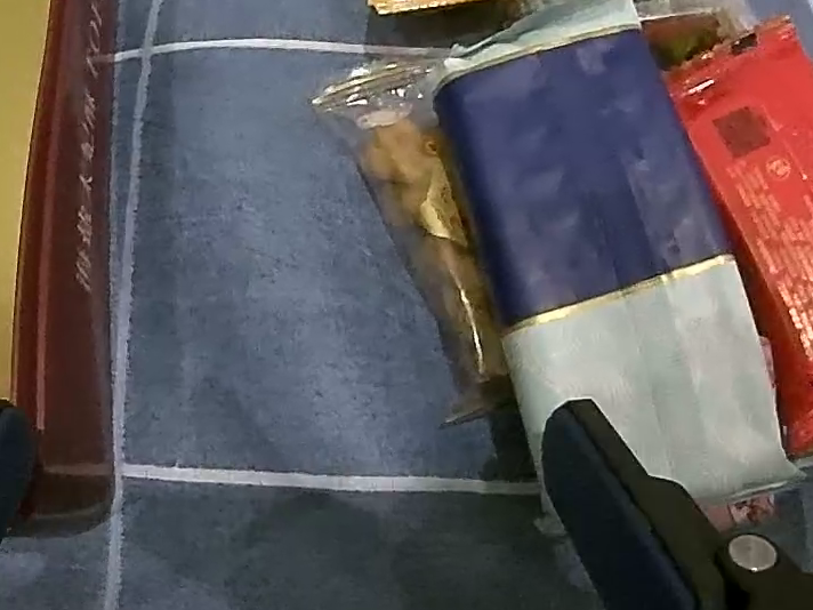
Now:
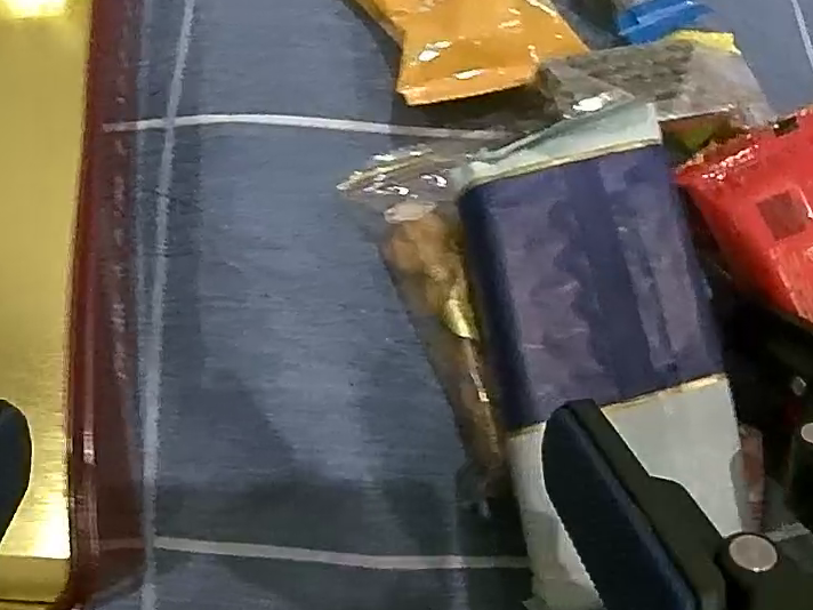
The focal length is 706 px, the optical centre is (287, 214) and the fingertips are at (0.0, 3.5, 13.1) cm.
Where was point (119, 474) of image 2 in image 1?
[85, 395]
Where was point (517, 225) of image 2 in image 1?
[495, 115]
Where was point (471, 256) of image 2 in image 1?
[448, 151]
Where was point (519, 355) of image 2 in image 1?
[505, 244]
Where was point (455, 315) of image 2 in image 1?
[432, 217]
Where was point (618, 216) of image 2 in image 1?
[601, 99]
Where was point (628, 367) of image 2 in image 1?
[625, 253]
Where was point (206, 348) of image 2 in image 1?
[176, 265]
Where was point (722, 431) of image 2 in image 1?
[732, 310]
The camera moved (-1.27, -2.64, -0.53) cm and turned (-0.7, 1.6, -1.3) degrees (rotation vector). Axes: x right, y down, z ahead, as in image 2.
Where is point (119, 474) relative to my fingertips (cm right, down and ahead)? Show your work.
Same point in image 1: (85, 395)
Lens distortion: too large to triangulate
Depth ≈ 16.0 cm
Right of the camera ≈ -4.1 cm
Down from the camera ≈ 6.3 cm
From the fingertips = (right, down, depth) - fingertips = (-4.1, 6.3, 16.0) - (0.0, 3.5, 13.1) = (-4.1, 2.8, 2.9) cm
Between the fingers? no
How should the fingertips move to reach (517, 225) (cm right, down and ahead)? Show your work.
Same point in image 1: (495, 115)
Lens distortion: small
With the camera's turn undone = (495, 115) rotated by (0.7, -1.6, 1.3) degrees = (476, 111)
Parallax in y = 111 - 225 = -114 px
Pixels from centre = 111 - 214 = -103 px
Depth = (focal length * move down - pixels from centre * move ahead) / parallax = (706 * (-2.64) - (-103) * (-0.53)) / (-114) = (-1863.84 - 54.59) / (-114) = -1918.43 / (-114) = 16.8 cm
Right of the camera ≈ 5.7 cm
Down from the camera ≈ 0.3 cm
From the fingertips = (right, down, depth) - fingertips = (5.7, 0.3, 16.8) - (0.0, 3.5, 13.1) = (5.7, -3.2, 3.7) cm
Between the fingers? no
